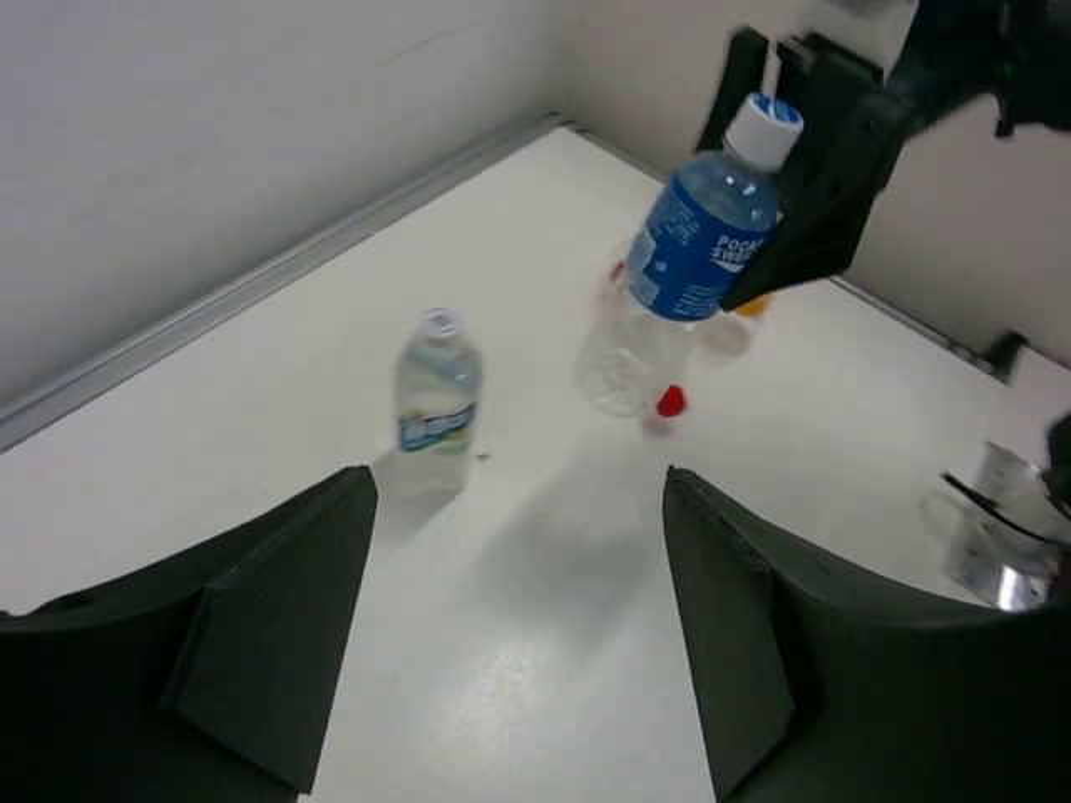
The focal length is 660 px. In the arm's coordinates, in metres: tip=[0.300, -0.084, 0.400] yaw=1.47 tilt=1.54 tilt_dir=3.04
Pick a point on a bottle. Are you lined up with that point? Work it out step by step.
Bottle: pixel (440, 367)
Going straight down, the gripper lands at: (474, 778)
Gap right in the image ≈ -0.041 m
Gap up in the image ≈ 0.230 m
Image right, in the arm's axes = (cos(yaw), sin(yaw)) = (cos(1.47), sin(1.47)) = (0.101, 0.995)
Image up, in the arm's axes = (-sin(yaw), cos(yaw)) = (-0.995, 0.101)
Move = gap right * image right + gap up * image up = -0.041 * (0.101, 0.995) + 0.230 * (-0.995, 0.101) = (-0.233, -0.018) m
Goal = tip + move = (0.300, -0.084) + (-0.233, -0.018) = (0.067, -0.102) m
Length of the move = sqrt((-0.233)^2 + (-0.018)^2) = 0.234 m
Lined up (within 0.02 m)? 0.234 >= 0.02, so no
